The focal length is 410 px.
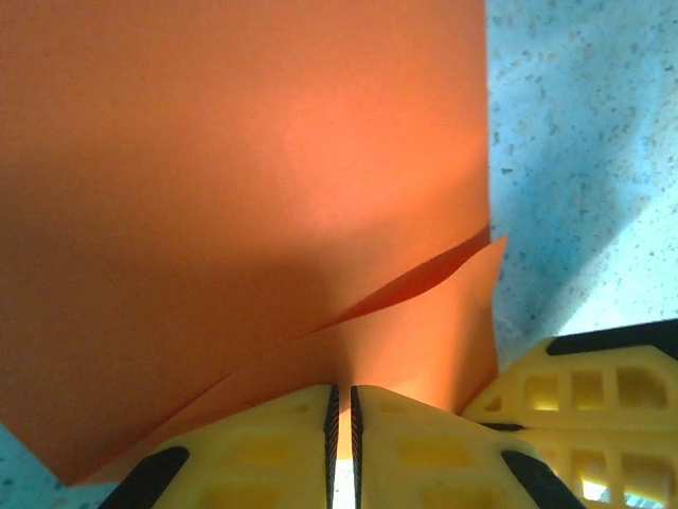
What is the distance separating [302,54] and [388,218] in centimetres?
3.7

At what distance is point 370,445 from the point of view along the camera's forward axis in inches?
2.51

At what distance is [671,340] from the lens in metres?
0.095

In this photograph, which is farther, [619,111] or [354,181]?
[619,111]

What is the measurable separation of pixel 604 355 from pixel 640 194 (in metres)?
0.084

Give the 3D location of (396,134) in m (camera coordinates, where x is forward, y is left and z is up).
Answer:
(0.084, -0.012, 0.024)

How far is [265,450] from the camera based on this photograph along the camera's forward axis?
0.066m

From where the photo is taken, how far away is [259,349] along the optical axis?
0.263 ft

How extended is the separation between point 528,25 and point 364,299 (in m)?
0.075

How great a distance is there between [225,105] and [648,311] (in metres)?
0.216

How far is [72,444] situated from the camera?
0.066 m

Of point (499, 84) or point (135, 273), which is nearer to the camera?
point (135, 273)

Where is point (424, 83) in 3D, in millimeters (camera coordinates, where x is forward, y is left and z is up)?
(84, -18, 35)

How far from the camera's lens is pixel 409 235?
9.4 centimetres

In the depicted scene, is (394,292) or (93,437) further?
(394,292)

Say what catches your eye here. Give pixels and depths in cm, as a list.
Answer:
- paper [245,191]: 7.0 cm

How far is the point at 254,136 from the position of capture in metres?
0.068

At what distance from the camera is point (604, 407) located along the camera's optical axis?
0.097 m
